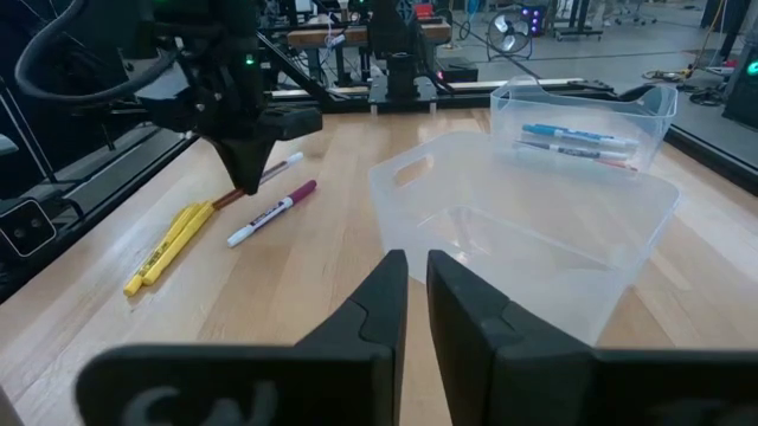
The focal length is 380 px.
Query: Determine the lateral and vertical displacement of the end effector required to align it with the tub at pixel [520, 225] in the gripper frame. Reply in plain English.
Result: Move the gripper 12.9 cm right and 9.0 cm down.
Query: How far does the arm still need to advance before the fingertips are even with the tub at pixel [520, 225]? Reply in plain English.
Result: 25.6 cm ahead.
